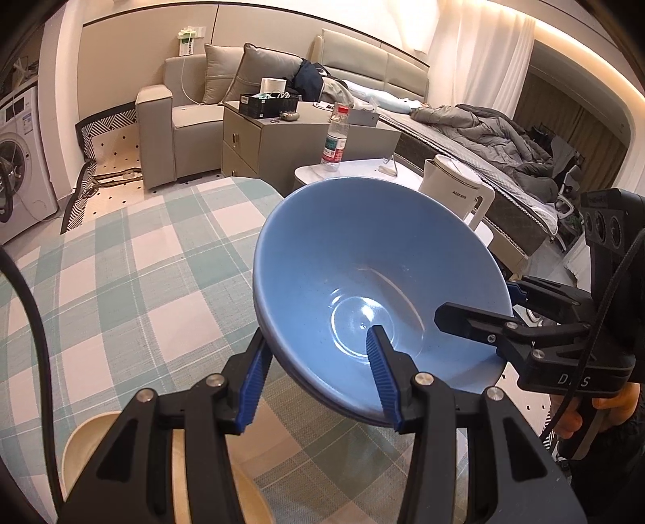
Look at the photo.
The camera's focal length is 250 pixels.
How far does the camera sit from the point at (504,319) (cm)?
Approximately 10.7 centimetres.
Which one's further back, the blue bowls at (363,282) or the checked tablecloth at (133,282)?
The checked tablecloth.
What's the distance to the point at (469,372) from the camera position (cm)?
Approximately 12.4 centimetres.
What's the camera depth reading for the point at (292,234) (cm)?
Approximately 14.9 centimetres.
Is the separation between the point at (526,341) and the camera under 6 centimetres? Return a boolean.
False
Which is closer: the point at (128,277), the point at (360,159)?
The point at (128,277).
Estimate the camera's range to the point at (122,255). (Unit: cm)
Approximately 28.4 centimetres.
